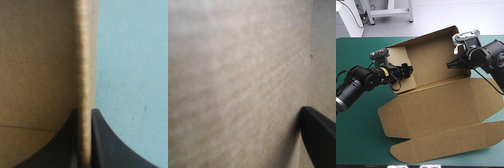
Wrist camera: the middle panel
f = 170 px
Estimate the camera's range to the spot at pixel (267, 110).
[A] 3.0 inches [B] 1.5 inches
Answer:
[A]
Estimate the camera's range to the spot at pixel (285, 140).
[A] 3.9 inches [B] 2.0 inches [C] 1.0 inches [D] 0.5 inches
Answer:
[A]
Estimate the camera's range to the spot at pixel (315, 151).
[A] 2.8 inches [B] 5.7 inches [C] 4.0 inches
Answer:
[C]
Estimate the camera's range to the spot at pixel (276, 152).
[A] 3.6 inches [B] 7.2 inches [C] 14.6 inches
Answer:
[A]
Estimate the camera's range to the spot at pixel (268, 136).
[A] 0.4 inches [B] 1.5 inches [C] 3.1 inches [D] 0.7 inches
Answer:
[C]
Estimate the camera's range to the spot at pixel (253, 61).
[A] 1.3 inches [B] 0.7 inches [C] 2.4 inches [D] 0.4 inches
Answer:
[C]
